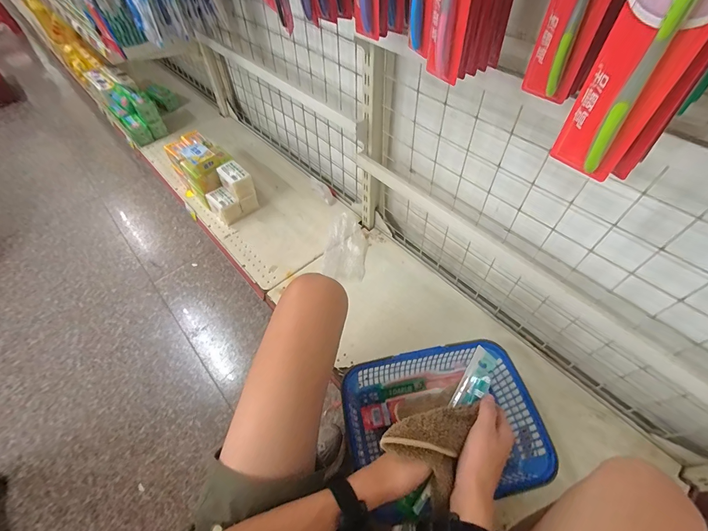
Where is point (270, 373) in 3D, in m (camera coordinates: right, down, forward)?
(-0.107, 0.139, 0.417)

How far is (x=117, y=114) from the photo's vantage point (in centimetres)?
129.4

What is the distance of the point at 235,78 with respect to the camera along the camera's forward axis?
1.207m

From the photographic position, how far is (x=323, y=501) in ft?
1.144

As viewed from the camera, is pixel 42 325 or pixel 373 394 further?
pixel 42 325

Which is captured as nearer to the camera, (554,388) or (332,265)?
(554,388)

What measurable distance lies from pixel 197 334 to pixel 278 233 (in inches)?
15.95

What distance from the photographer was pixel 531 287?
66.2 cm

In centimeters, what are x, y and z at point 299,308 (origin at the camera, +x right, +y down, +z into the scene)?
(-7.6, 6.0, 45.9)

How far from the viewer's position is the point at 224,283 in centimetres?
112.1

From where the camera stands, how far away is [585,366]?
701mm

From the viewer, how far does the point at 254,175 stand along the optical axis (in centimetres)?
110.1

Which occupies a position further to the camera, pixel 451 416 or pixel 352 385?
pixel 352 385

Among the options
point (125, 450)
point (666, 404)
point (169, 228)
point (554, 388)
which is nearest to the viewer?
point (666, 404)

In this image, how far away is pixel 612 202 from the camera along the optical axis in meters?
0.515

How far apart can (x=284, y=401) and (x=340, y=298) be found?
0.162 metres

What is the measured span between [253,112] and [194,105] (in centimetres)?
37.5

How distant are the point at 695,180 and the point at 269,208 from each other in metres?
0.948

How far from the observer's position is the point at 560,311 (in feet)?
2.100

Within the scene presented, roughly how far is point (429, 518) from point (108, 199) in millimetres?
1600

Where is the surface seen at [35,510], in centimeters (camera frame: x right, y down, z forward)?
(-73.3, 56.3, 74.8)

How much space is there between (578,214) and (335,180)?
0.708 meters

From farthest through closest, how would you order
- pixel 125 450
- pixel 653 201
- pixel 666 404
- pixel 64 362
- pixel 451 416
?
pixel 64 362
pixel 125 450
pixel 666 404
pixel 653 201
pixel 451 416
